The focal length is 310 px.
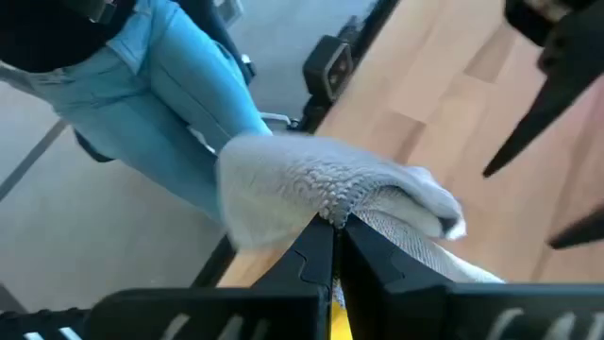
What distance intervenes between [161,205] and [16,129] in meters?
0.983

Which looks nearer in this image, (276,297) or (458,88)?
(276,297)

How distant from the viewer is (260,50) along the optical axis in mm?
1429

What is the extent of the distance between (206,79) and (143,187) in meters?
0.800

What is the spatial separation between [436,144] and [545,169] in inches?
3.65

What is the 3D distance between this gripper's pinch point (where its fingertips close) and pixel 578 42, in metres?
0.157

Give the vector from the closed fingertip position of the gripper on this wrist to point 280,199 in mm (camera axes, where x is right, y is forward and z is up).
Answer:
(-21, 6, 8)

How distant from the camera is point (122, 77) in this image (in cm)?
63.0

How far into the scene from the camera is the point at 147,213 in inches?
47.75

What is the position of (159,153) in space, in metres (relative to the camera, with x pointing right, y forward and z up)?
(-0.343, 0.705, 0.040)

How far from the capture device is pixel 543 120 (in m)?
0.167

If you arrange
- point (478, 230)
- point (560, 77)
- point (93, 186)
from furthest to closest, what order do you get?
point (93, 186) → point (478, 230) → point (560, 77)

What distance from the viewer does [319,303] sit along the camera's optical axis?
0.035 meters

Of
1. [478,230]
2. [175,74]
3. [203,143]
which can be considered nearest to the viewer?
[478,230]

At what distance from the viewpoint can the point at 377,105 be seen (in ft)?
1.044

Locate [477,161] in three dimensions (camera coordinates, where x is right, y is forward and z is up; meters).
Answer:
(0.155, 0.279, 0.008)

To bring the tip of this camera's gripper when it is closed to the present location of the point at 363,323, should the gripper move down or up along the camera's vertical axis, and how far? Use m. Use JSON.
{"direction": "down", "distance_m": 0.018}

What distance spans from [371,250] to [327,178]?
0.128ft

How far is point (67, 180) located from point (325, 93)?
4.963ft

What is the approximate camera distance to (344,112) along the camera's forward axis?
1.054 ft

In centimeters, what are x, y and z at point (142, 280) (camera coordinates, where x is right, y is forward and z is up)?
(-61.2, 112.9, -40.9)

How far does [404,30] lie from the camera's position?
1.139 feet

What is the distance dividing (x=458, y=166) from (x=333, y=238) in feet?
0.779

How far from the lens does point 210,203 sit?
81.2 cm

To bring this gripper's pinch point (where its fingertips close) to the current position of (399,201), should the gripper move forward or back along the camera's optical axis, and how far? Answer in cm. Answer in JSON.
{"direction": "forward", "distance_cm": 1.9}

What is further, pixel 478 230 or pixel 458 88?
pixel 458 88

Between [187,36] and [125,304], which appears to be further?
[187,36]
